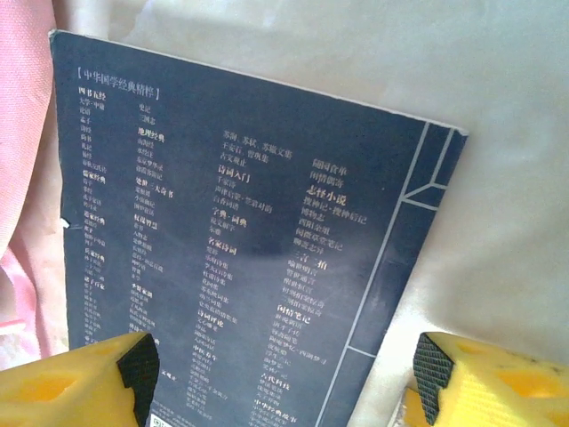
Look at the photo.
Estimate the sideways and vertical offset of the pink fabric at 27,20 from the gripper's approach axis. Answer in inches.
Left 3.5 inches, then up 3.2 inches.
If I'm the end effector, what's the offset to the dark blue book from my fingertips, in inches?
Left 0.4 inches, then up 1.0 inches, then forward 1.1 inches.
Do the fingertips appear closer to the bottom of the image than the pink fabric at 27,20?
Yes.
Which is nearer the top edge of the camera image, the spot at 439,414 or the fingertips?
The fingertips.
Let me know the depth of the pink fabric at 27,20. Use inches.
Around 4.6 inches.
